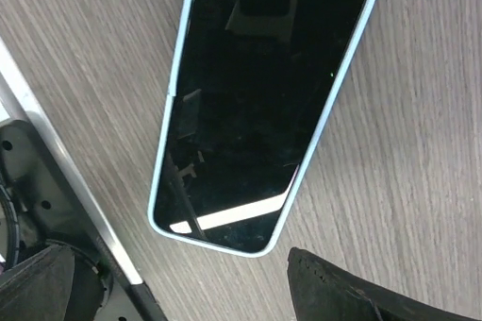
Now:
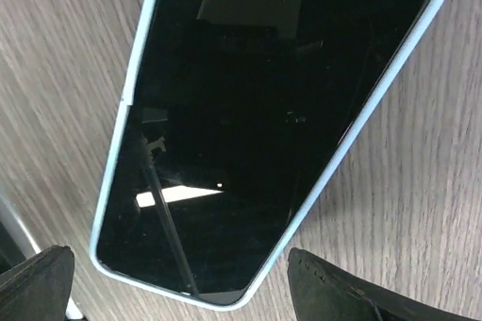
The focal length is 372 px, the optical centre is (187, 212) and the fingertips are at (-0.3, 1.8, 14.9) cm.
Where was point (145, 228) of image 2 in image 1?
[190, 191]
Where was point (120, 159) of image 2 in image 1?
[169, 136]
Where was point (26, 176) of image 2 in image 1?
[99, 162]
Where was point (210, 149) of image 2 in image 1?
[232, 123]
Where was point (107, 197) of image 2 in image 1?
[160, 167]
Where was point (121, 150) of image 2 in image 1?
[169, 129]
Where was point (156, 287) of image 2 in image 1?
[199, 241]
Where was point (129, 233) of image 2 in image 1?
[177, 197]
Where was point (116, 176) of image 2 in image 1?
[166, 150]
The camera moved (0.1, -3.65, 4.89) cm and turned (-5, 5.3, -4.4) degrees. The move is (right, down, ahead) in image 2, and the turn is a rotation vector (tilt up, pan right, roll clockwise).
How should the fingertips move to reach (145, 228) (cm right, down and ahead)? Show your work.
Match in image 1: (190, 191)
Lens distortion: small
Corrected for the turn = (190, 191) rotated by (5, -5.3, 4.4) degrees = (158, 157)
Shift in y = 157 - 228 = -71 px
Pixels from centre = 157 - 212 = -55 px
Depth = (focal length * move down - pixels from centre * move ahead) / shift = (372 * (-3.65) - (-55) * 4.89) / (-71) = (-1357.8 - (-268.95)) / (-71) = -1088.85 / (-71) = 15.3 cm
Right of the camera = (x - centre x) * depth / focal length = (145 - 187) * 15.3 / 372 = -1.7 cm
Down from the camera = (y - centre y) * depth / focal length = (228 - 212) * 15.3 / 372 = 0.7 cm
From the fingertips = (right, down, depth) - fingertips = (-1.7, 0.7, 15.3) - (-0.3, 1.8, 14.9) = (-1.4, -1.1, 0.4) cm
If I closed now, would that point be between the fingertips? maybe
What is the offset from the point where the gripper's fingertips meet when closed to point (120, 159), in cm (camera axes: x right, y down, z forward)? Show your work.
Match in image 1: (169, 136)
Lens distortion: small
Corrected for the turn = (169, 136) rotated by (5, -5.3, 4.4) degrees = (141, 98)
Shift in y = 98 - 159 = -61 px
Pixels from centre = 98 - 212 = -114 px
Depth = (focal length * move down - pixels from centre * move ahead) / shift = (372 * (-3.65) - (-114) * 4.89) / (-61) = (-1357.8 - (-557.46)) / (-61) = -800.34 / (-61) = 13.1 cm
Right of the camera = (x - centre x) * depth / focal length = (120 - 187) * 13.1 / 372 = -2.4 cm
Down from the camera = (y - centre y) * depth / focal length = (159 - 212) * 13.1 / 372 = -1.9 cm
From the fingertips = (right, down, depth) - fingertips = (-2.4, -1.9, 13.1) - (-0.3, 1.8, 14.9) = (-2.1, -3.7, -1.8) cm
If I closed now, would that point be between the fingertips? no
